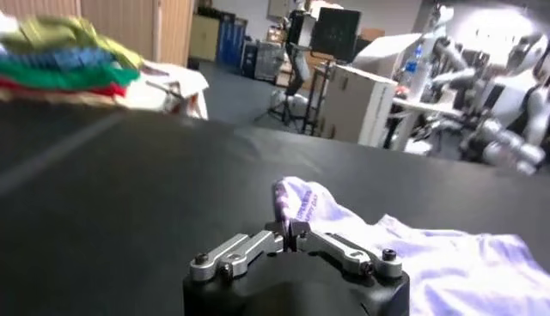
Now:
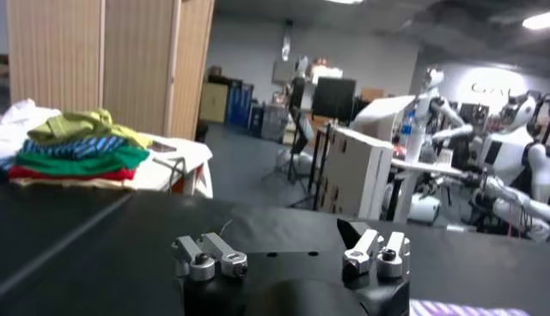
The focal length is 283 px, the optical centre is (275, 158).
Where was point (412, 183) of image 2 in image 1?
[412, 122]
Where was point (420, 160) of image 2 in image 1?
[422, 100]
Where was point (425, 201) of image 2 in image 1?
[418, 144]
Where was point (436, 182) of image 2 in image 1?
[431, 126]
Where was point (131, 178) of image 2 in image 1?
[122, 95]
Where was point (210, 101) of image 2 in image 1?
[201, 36]
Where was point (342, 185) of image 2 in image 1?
[339, 125]
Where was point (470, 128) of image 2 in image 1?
[472, 72]
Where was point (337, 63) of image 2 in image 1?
[338, 1]
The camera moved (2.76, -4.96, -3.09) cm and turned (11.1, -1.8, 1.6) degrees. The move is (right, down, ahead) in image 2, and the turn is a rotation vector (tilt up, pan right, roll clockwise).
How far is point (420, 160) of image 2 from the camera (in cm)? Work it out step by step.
Match in image 1: (422, 100)
Lens distortion: small
Corrected for the turn = (422, 100) rotated by (-11.1, 1.8, -1.6) degrees = (429, 151)
Disparity in x = 429 − 420 = 9 px, too small to triangulate
Depth ≈ 152.3 cm
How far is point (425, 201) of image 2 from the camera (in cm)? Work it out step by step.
Match in image 1: (418, 144)
Lens distortion: small
Corrected for the turn = (418, 144) rotated by (-11.1, 1.8, -1.6) degrees = (431, 195)
Disparity in x = 431 − 425 = 6 px, too small to triangulate
Depth ≈ 281.4 cm
